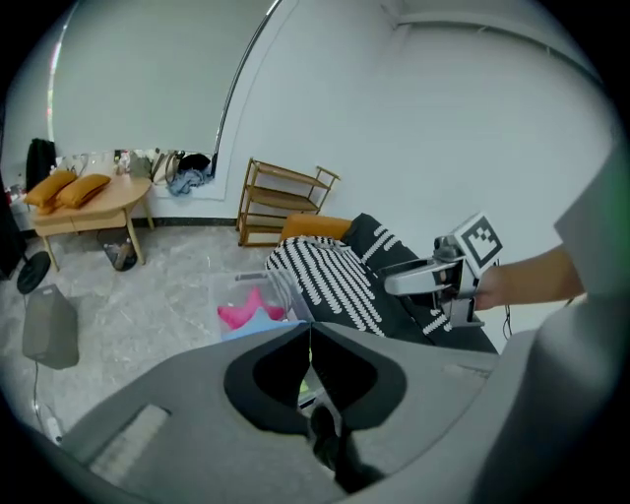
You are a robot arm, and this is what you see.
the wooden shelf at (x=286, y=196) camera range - 1363 millimetres
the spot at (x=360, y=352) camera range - 63 millimetres
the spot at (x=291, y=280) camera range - 832 millimetres
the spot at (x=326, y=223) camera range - 1014 millimetres
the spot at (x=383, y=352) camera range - 61 millimetres
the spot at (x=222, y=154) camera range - 934 millimetres
